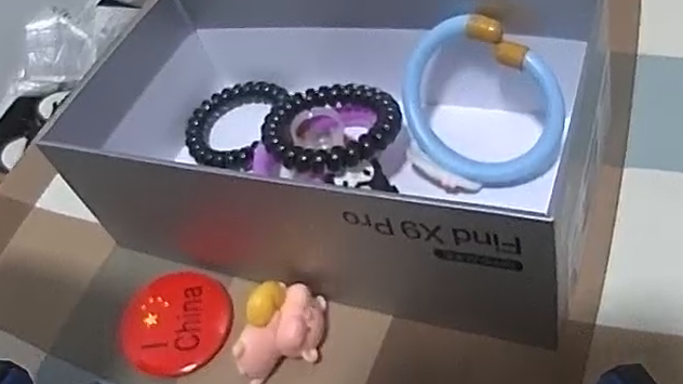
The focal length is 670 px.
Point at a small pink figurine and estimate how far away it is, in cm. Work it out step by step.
Pixel: (284, 318)
Edges: (269, 374), (296, 284)
Size in the image = √((296 - 269)² + (374 - 284)²) = 94 px
Real size ≈ 3.0 cm
Distance = focal length × real size / size in the image = 670 × 3.0 / 94 = 21.4 cm
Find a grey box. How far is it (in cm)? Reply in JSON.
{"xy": [489, 260], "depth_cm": 16.2}
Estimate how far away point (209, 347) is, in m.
0.220
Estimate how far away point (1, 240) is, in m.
0.298
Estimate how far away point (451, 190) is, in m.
0.236
